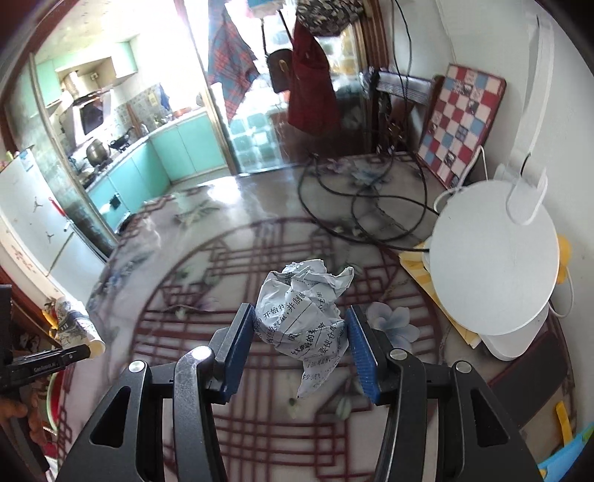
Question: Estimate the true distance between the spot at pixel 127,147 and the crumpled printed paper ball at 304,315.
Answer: ~289.5 centimetres

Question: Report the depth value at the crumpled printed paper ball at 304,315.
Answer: ~11.0 centimetres

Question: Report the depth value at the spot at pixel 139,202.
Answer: ~196.7 centimetres

